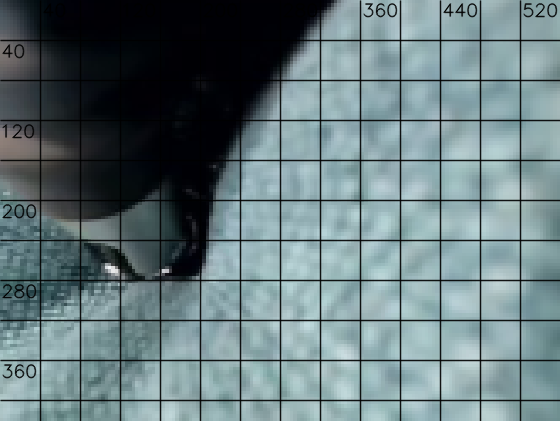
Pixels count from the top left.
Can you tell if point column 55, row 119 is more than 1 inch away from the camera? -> yes
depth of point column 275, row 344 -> 3.2 inches
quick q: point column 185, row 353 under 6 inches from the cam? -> yes
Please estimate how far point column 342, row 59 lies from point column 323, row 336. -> 1.7 inches
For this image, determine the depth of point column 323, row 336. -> 3.0 inches
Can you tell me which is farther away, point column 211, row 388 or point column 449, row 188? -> point column 211, row 388
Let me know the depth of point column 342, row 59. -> 2.5 inches
